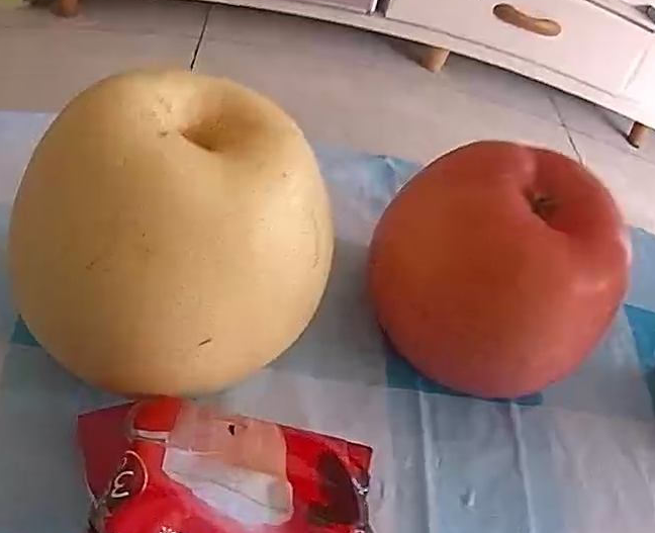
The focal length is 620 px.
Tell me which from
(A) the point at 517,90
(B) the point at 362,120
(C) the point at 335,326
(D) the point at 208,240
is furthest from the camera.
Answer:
(A) the point at 517,90

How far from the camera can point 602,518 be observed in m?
0.17

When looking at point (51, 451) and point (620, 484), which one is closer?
point (51, 451)

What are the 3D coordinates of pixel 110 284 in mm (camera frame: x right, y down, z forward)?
(-42, 3, 117)

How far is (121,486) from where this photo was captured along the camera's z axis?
10.4cm

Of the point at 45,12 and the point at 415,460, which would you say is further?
the point at 45,12

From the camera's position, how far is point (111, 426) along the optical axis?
12.6cm

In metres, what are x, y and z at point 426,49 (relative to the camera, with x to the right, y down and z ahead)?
(0.224, -0.476, 1.282)

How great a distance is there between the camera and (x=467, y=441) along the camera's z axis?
176 millimetres

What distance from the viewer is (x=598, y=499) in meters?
0.17

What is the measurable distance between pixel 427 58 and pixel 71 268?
1285 millimetres

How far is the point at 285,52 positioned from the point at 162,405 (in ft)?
3.83

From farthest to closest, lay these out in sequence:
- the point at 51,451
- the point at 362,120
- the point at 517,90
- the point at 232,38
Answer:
the point at 517,90, the point at 232,38, the point at 362,120, the point at 51,451

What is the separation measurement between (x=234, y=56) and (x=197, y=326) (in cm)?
111.4

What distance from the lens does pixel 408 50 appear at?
1.34 meters

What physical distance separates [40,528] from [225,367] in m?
0.06

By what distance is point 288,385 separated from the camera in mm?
172

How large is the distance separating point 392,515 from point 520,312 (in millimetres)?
63

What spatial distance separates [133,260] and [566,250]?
0.344 feet

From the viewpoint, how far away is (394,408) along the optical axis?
6.96 inches

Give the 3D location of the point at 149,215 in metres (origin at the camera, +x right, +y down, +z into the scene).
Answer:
(-0.033, -0.010, 0.115)

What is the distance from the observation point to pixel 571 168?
0.542 ft

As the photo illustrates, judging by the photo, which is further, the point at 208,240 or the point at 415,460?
the point at 415,460
